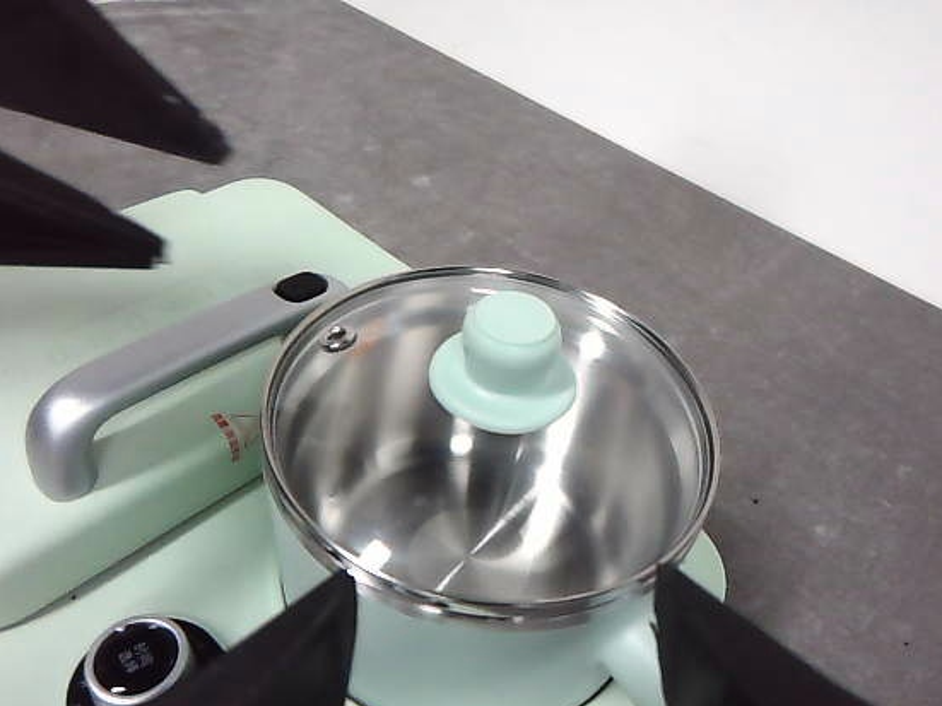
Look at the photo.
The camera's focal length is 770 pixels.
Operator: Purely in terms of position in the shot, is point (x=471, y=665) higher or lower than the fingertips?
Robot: lower
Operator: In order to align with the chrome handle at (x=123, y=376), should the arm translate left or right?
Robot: left
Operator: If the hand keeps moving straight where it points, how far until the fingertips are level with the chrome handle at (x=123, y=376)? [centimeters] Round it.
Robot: 16 centimeters
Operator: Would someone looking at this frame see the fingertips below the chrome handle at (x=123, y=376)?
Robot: yes
